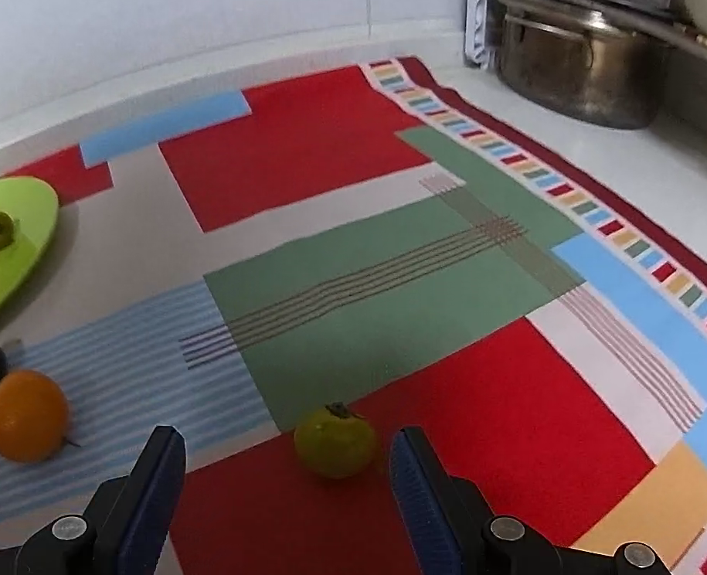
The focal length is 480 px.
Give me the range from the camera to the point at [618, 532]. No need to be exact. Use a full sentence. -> By my estimate, the point at [618, 532] is 15 centimetres from the camera.
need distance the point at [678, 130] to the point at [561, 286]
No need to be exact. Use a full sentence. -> Between the point at [678, 130] and the point at [561, 286], the distance is 38 centimetres.
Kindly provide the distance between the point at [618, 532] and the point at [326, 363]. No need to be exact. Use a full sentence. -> Taking depth into account, the point at [618, 532] and the point at [326, 363] are 15 centimetres apart.
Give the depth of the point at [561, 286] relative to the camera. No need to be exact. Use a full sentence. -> The point at [561, 286] has a depth from the camera of 25 centimetres.
